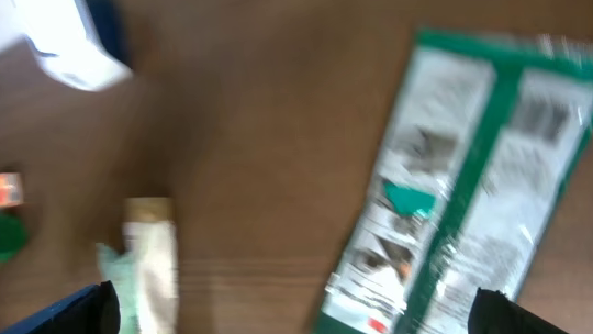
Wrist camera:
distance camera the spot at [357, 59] 34.4 cm
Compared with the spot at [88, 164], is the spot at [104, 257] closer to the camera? Yes
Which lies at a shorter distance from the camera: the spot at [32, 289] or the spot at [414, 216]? The spot at [414, 216]
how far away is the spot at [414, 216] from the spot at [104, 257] 34.5 cm
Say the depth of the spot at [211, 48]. 41.6 cm
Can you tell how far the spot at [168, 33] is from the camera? 44.6 cm
